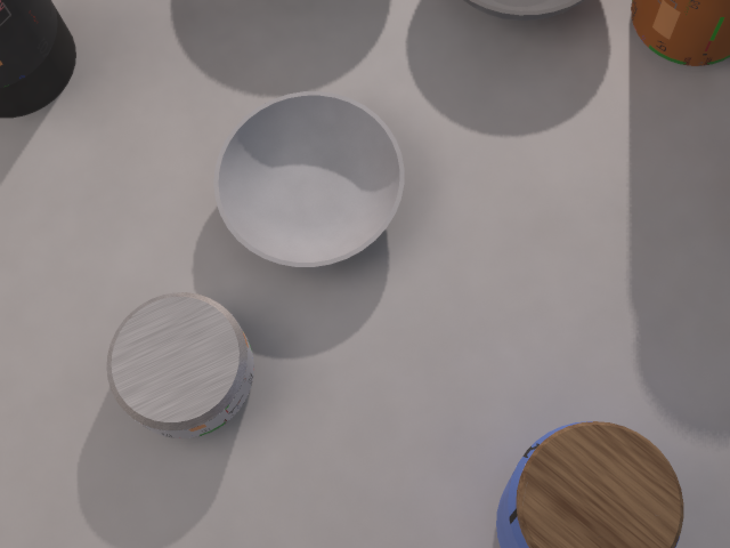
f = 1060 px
Q: What's the z-distance of the bowl at column 309, row 179 from the camera in millimetres? A rough figure will do. Leave out the unit.
A: 696
Q: What's the camera's distance to pixel column 337, row 276 in millimetres? A rough figure will do. Leave out the unit.
A: 678
Q: Which one is more distant from the lens: pixel column 622, row 461 or the can at column 180, row 365?
A: can at column 180, row 365
